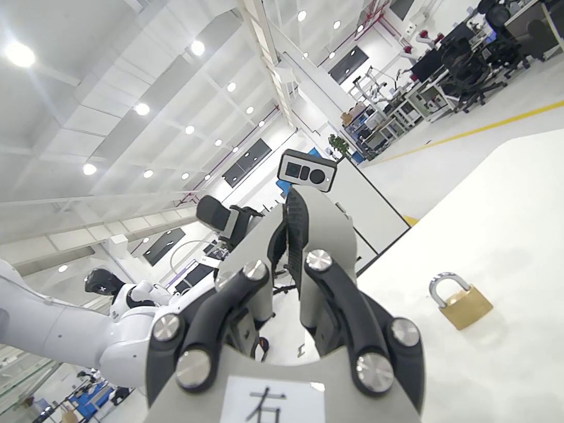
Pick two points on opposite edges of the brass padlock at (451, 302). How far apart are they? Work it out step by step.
Actual span: about 4.2 cm
Opposite edges: (441, 312), (471, 285)
Span in the image = sqrt((471 - 441)^2 + (312 - 285)^2) = 40 px
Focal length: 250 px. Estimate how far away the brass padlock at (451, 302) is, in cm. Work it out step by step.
Depth = focal length * actual span / span in the image = 250 * 4.2 / 40 = 26.2 cm
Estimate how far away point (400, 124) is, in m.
5.678
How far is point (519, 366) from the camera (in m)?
0.182
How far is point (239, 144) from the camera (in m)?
6.393
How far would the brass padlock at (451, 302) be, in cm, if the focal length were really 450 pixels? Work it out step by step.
Depth = focal length * actual span / span in the image = 450 * 4.2 / 40 = 47.2 cm
